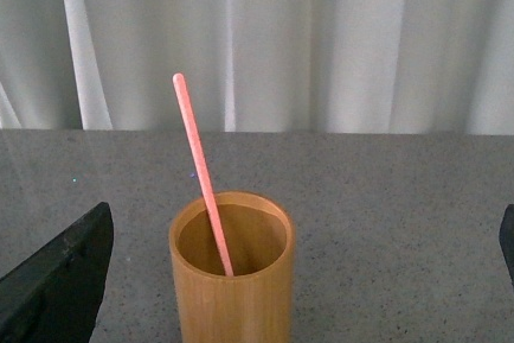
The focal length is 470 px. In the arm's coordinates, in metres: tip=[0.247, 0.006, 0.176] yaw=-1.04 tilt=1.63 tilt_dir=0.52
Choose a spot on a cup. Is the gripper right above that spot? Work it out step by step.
Cup: at (232, 317)
Where the gripper would land: below the picture
Error right in the picture ≈ -0.029 m
Error up in the picture ≈ 0.123 m
Picture right, in the arm's axes = (cos(yaw), sin(yaw)) = (cos(-1.04), sin(-1.04)) = (0.506, -0.862)
Picture up, in the arm's axes = (-sin(yaw), cos(yaw)) = (0.862, 0.506)
Move = error right × picture right + error up × picture up = -0.029 × (0.506, -0.862) + 0.123 × (0.862, 0.506) = (0.091, 0.087) m
Target = tip + move = (0.247, 0.006) + (0.091, 0.087) = (0.338, 0.093) m
Length of the move = √(0.091² + 0.087²) = 0.126 m
Lined up (within 0.02 m)? 0.126 ≥ 0.02, so no
